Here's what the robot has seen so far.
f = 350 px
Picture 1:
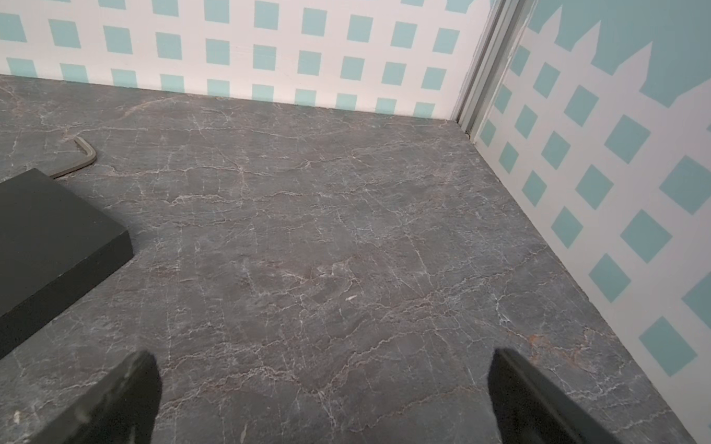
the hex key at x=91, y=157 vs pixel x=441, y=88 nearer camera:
The hex key at x=91, y=157.
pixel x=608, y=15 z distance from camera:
333 mm.
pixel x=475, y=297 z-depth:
280 mm.
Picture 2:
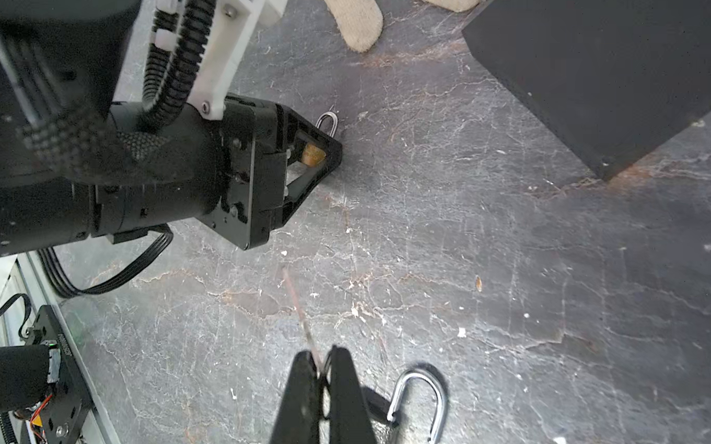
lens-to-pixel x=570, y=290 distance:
175 mm.
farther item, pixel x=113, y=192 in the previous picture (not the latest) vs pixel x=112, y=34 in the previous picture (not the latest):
Pixel x=112, y=34 in the previous picture (not the latest).
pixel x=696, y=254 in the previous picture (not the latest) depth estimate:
279 mm.
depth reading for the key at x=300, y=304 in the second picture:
251 mm.
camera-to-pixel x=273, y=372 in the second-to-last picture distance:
208 mm.
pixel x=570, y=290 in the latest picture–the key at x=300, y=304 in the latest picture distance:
158 mm.
